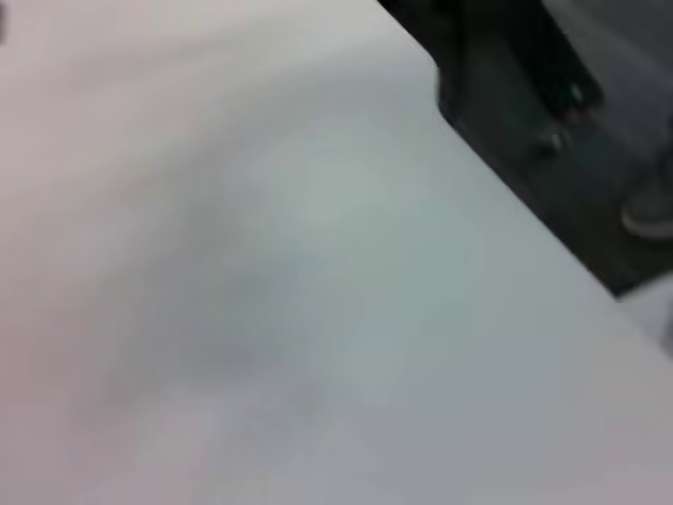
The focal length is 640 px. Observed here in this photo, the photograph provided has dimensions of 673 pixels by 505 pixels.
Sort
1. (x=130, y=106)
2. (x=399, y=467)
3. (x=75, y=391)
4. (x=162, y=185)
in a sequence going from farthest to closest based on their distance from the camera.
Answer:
(x=130, y=106), (x=162, y=185), (x=75, y=391), (x=399, y=467)

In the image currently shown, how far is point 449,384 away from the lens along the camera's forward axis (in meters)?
0.284

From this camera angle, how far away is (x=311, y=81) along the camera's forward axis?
17.09 inches

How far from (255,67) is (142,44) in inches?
3.91

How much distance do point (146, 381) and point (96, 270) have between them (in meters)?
0.081

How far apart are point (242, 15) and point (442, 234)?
267mm

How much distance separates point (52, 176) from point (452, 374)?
0.277m

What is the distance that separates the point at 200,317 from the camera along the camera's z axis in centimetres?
32.3

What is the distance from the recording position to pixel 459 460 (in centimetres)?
26.3

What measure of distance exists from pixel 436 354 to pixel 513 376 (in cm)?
3.4

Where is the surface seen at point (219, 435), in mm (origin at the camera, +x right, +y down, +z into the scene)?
(-49, 79, 283)

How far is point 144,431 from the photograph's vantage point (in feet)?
0.945

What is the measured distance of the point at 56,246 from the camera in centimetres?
36.6

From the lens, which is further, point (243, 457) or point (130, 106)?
point (130, 106)

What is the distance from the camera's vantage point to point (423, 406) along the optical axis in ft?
0.915

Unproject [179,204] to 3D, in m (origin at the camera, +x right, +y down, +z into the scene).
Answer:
(-0.088, -0.030, 0.375)

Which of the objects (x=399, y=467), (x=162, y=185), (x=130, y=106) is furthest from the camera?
(x=130, y=106)

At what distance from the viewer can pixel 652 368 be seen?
0.909 ft

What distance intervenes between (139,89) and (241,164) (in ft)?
0.384

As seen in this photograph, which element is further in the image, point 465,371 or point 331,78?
point 331,78

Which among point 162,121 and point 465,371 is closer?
point 465,371

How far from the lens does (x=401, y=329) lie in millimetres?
304

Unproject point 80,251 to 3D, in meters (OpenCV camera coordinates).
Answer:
(-0.140, -0.002, 0.361)
